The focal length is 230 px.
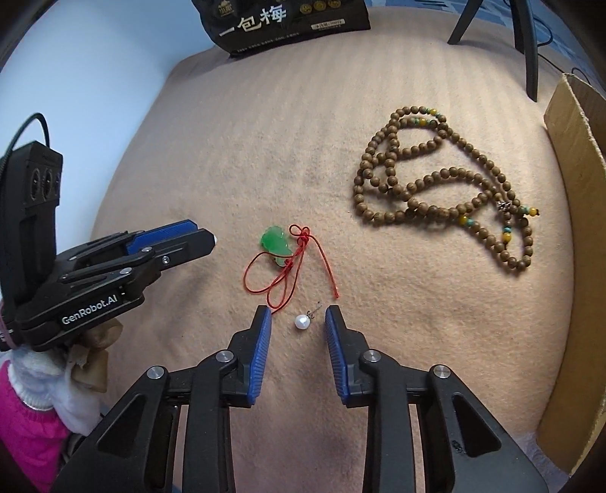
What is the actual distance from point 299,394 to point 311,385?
0.01 m

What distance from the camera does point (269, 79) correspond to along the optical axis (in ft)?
0.73

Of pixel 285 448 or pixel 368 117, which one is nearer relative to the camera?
pixel 285 448

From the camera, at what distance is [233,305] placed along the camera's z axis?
16.1 cm

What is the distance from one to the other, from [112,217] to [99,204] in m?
0.12

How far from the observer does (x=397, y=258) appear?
12.5cm

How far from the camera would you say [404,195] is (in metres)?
0.12

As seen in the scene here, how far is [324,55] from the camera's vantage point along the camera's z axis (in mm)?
203

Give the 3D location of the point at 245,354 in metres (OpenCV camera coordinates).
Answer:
(-0.019, 0.038, 0.080)

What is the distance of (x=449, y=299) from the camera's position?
0.353 ft

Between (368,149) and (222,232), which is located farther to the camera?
(222,232)

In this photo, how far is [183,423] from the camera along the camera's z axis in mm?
148

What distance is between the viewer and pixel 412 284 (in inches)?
4.65

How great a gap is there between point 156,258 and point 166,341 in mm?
109

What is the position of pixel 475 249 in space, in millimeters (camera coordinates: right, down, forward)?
(103, -2, 107)

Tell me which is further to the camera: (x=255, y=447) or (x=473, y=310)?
(x=255, y=447)

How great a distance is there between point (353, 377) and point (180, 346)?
0.17 meters
